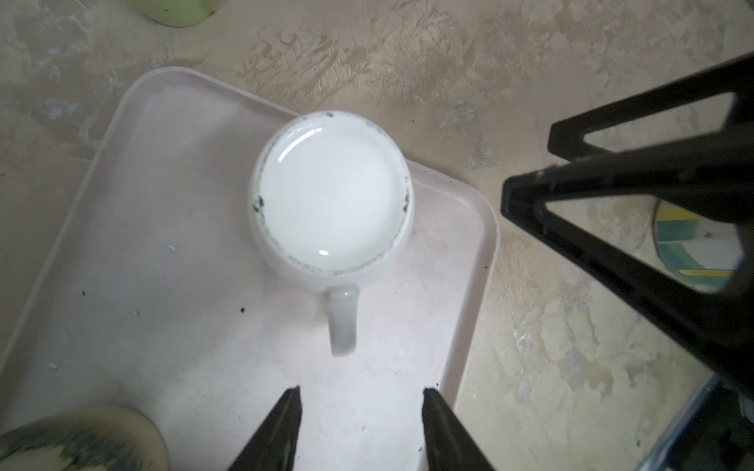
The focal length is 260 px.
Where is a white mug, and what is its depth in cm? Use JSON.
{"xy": [330, 195], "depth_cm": 8.8}
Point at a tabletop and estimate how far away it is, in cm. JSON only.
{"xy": [531, 61], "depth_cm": 22.3}
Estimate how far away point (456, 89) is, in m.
0.213
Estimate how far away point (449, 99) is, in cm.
21.1
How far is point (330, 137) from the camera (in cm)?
8.9
